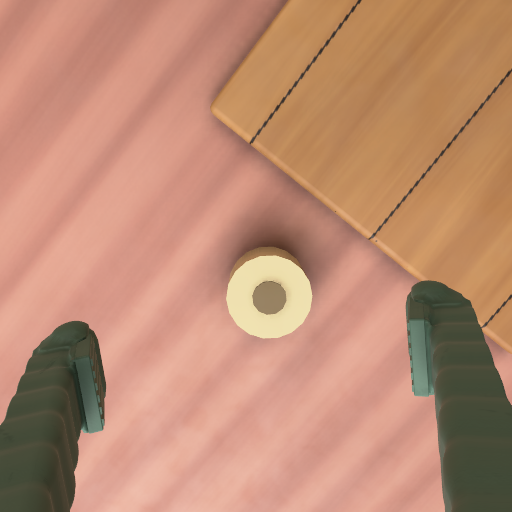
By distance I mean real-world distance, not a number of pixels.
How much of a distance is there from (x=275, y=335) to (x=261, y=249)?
0.245 feet

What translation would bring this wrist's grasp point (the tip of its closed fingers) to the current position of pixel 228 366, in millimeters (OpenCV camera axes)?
(-25, 63, 223)

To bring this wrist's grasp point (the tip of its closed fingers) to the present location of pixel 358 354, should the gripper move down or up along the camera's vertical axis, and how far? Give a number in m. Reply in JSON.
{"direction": "down", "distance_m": 0.051}

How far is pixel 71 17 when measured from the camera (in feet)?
1.308

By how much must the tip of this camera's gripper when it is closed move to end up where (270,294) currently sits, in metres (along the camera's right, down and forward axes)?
(0.013, -0.009, 0.162)

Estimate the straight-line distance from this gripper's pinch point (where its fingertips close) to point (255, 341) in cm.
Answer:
22.2

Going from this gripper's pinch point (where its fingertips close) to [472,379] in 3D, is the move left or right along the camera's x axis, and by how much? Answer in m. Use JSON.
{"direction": "right", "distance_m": 0.062}

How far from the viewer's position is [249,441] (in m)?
0.467

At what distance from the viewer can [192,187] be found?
1.390 ft

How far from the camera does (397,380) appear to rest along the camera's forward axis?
45.7cm

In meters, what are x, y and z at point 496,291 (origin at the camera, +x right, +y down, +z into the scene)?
(0.210, 0.031, 0.424)

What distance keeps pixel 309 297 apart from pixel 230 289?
2.54 inches

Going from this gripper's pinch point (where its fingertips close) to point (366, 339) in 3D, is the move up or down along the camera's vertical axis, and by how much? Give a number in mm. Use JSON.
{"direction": "down", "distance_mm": 37}

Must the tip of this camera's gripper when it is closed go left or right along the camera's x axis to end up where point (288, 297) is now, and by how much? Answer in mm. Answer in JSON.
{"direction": "right", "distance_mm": 27}

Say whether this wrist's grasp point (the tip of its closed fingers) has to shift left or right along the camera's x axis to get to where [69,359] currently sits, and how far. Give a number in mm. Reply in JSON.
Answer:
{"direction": "left", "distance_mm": 74}

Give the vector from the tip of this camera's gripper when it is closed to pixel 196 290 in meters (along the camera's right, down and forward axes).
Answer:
(-0.053, -0.009, 0.210)

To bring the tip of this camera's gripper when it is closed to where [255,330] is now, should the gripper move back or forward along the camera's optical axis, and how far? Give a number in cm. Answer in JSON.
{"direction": "forward", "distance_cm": 16.9}

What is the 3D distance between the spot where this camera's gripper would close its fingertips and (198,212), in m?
0.218

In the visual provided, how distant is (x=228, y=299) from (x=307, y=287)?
0.212 feet

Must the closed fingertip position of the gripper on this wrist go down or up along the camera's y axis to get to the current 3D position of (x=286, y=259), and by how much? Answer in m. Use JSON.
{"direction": "up", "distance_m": 0.038}
